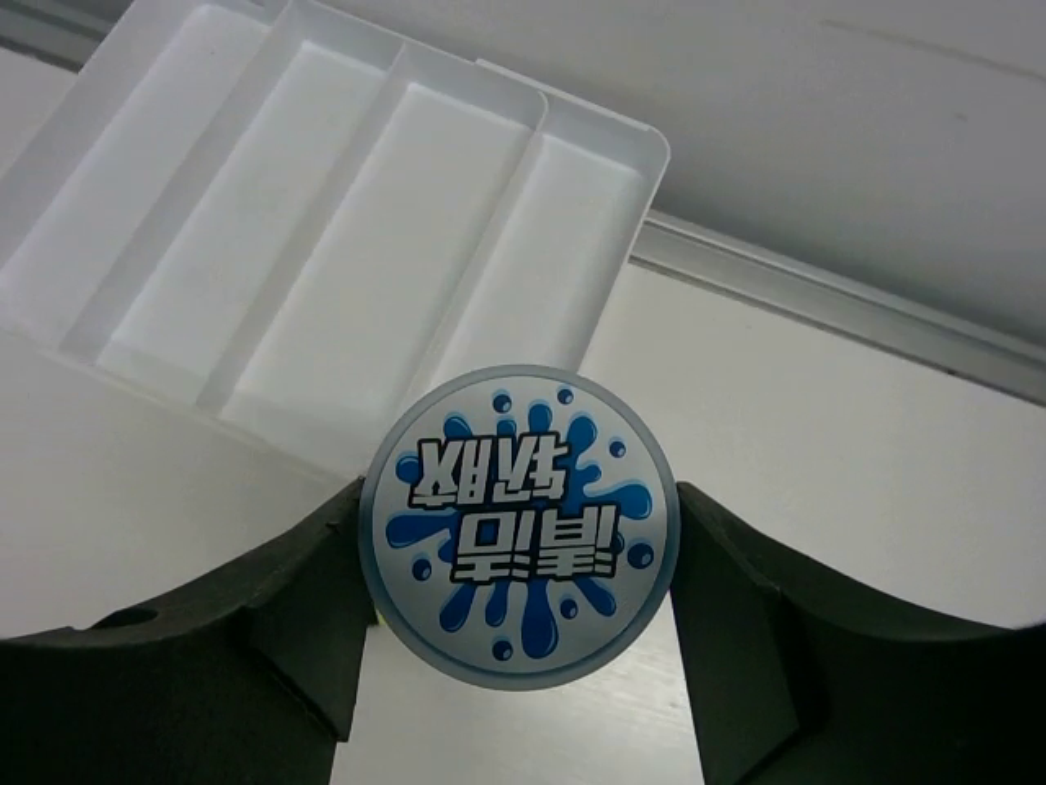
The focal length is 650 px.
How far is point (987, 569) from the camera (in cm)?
38.2
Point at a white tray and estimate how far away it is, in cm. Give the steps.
Position in the image: (288, 216)
Edge pixels: (53, 114), (588, 340)
Size in pixels = √((588 - 53)² + (340 - 114)²) = 581 px
Actual size ≈ 34.2 cm
Depth = focal length × actual size / size in pixels = 650 × 34.2 / 581 = 38.3 cm
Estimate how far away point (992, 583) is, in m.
0.38
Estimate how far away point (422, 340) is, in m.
0.39
